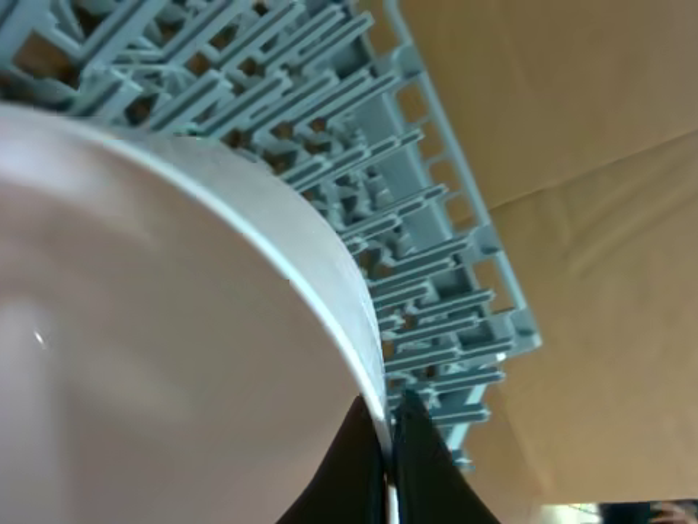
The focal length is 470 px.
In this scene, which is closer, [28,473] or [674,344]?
[28,473]

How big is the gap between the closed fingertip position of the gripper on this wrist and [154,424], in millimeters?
84

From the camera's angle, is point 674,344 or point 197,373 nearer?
point 197,373

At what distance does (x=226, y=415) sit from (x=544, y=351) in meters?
0.508

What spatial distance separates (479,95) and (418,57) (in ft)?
0.324

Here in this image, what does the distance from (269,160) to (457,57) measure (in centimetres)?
26.4

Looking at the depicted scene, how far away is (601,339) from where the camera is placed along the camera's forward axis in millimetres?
528

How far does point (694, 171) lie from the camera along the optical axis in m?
0.435

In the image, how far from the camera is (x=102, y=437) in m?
0.145

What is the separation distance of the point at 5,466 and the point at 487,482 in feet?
1.623

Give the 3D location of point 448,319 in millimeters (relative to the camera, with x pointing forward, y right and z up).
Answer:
(465, 100, -57)

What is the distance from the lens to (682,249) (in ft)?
1.509

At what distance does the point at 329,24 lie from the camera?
16.76 inches

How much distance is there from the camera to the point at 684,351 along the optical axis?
49.0 centimetres

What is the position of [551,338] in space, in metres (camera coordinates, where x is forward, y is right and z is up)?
(0.555, 0.246, -0.092)

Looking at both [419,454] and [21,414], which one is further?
[21,414]

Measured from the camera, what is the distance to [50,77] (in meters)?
0.248

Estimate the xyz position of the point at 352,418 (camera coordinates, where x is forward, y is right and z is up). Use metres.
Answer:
(0.081, 0.001, -0.027)

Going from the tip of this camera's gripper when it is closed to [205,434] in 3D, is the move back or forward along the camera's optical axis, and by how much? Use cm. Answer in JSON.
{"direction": "forward", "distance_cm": 5.2}

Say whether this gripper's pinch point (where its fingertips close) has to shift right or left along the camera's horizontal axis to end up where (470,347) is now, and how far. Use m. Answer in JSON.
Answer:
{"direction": "right", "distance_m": 0.118}

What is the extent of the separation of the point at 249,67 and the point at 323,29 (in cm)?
8.7

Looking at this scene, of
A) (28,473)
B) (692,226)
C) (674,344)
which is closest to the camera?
(28,473)

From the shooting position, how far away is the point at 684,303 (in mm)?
474

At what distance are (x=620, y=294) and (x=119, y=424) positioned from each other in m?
0.513

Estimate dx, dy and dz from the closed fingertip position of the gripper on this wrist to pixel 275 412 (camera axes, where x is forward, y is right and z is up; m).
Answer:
(0.045, -0.027, -0.010)

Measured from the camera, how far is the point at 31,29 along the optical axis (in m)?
0.243

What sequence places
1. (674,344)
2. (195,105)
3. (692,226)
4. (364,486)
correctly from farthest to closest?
(674,344)
(692,226)
(195,105)
(364,486)
